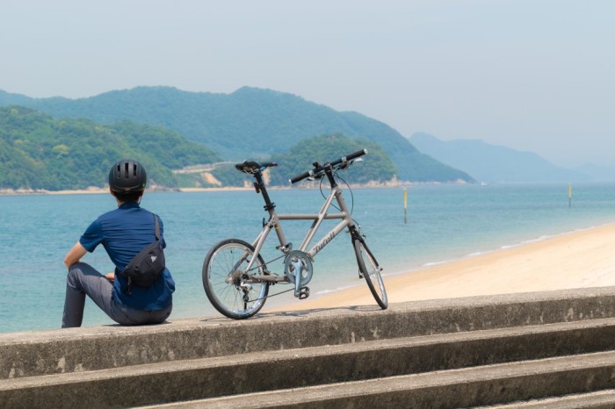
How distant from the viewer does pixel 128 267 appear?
17.4 ft

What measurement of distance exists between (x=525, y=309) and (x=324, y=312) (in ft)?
4.65

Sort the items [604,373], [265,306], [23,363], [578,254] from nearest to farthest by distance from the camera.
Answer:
[23,363], [604,373], [265,306], [578,254]

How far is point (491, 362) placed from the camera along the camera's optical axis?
5496 mm

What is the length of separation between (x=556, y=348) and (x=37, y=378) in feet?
10.6

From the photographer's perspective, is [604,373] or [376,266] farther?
[376,266]

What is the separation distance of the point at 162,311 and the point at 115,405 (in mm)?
957

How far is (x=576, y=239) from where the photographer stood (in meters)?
41.7

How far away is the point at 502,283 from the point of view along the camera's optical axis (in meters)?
24.0

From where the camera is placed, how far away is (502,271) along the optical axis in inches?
1088

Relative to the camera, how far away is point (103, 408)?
447 cm

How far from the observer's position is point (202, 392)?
4719 mm

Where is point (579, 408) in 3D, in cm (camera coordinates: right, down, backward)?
(160, 120, -509)

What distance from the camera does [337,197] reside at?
6.81m

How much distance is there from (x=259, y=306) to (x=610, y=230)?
44056mm

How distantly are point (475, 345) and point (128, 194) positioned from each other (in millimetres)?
2417

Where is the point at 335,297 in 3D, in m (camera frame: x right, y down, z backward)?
(0.79, 2.67, -24.70)

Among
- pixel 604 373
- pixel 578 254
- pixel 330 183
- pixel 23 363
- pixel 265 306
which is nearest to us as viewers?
pixel 23 363

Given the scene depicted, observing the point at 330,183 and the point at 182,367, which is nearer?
the point at 182,367

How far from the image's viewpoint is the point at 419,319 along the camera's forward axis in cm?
567

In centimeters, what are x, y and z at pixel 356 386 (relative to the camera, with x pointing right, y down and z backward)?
(28, 105, -500)

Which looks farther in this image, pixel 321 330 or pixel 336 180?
pixel 336 180

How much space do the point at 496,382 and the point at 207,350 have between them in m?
1.71
